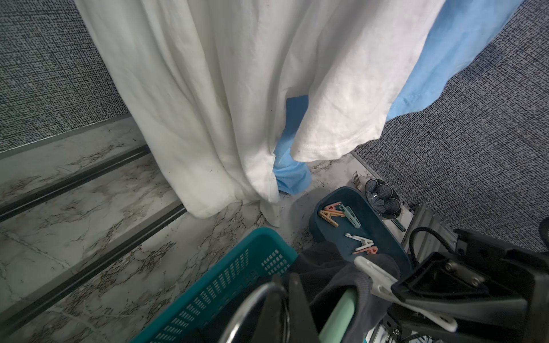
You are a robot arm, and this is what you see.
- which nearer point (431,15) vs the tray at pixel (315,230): Point (431,15).
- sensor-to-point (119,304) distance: 307 mm.
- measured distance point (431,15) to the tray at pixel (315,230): 372 mm.
